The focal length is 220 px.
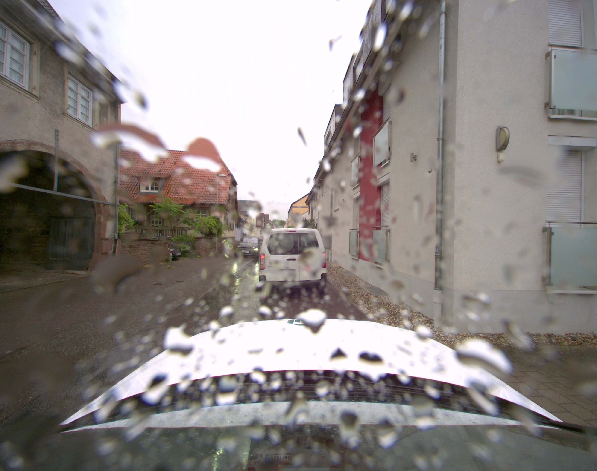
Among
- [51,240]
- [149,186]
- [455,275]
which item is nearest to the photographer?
[455,275]

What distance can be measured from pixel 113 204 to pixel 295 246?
26.5ft

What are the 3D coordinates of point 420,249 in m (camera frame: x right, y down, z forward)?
(2.39, 0.31, 4.54)

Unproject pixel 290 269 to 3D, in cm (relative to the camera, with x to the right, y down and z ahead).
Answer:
(-31, 87, 556)

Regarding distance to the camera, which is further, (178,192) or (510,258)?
(178,192)

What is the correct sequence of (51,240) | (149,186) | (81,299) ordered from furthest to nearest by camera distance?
1. (149,186)
2. (51,240)
3. (81,299)

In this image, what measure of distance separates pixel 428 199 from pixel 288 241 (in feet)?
10.6

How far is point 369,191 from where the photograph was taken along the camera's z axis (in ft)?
24.7

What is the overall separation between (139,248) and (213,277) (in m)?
4.56

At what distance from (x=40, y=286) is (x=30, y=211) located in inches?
156

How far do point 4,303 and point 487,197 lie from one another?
9.59 meters

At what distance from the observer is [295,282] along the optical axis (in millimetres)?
5534

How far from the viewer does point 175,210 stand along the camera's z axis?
11.7 m

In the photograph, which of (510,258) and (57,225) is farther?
(57,225)

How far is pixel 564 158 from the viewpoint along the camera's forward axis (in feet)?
13.0

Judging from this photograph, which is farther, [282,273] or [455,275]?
[282,273]

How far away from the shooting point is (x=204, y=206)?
738 inches

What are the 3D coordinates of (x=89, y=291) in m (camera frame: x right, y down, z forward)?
(-5.49, 1.47, 5.74)

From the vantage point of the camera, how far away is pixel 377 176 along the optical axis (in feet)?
22.5

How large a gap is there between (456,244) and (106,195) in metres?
11.2

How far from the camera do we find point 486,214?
3734 mm

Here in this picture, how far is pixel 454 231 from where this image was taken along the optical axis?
3.71m

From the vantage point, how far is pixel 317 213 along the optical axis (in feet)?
70.7
